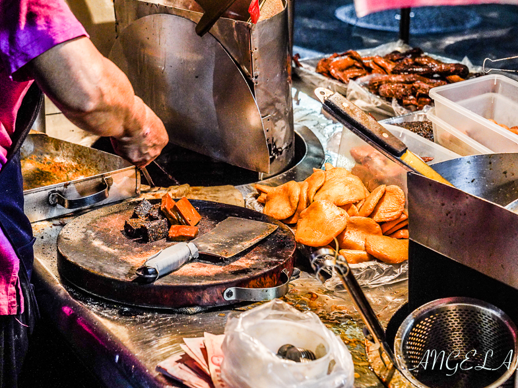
> Guess how far the plastic storage container at (501, 110) is from the lens. Use a full sentence.
The plastic storage container at (501, 110) has a depth from the camera of 203cm.
> Looking at this photo, is the perforated metal strainer at (443, 345) or the metal cleaver farther from where the picture was taken? Use a full sentence.
Between the metal cleaver and the perforated metal strainer at (443, 345), the one that lies farther from the camera is the metal cleaver.
